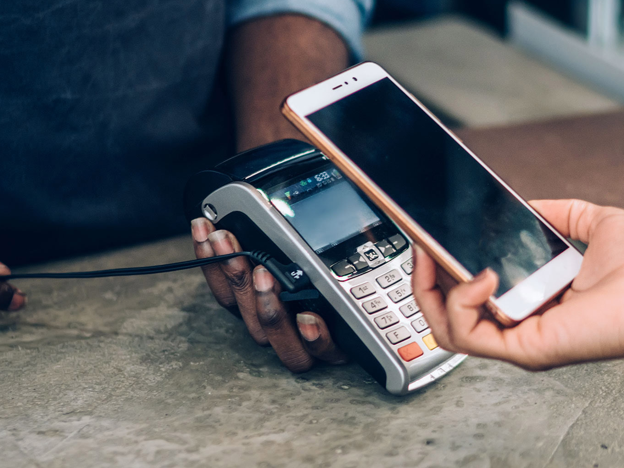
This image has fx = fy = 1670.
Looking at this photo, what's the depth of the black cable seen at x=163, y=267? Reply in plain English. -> About 87.0cm.
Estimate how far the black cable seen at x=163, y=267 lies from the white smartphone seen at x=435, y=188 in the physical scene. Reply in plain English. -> Roughly 18.2cm.
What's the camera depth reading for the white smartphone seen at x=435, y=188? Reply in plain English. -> About 76.6cm.
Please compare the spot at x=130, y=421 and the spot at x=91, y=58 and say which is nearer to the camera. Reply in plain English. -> The spot at x=130, y=421 is closer.
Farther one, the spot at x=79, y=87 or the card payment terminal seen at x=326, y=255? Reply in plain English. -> Looks like the spot at x=79, y=87.
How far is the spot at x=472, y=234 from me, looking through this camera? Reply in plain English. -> Maybe 74.9cm.
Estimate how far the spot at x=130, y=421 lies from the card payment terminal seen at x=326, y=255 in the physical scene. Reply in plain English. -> It's about 12.0cm.
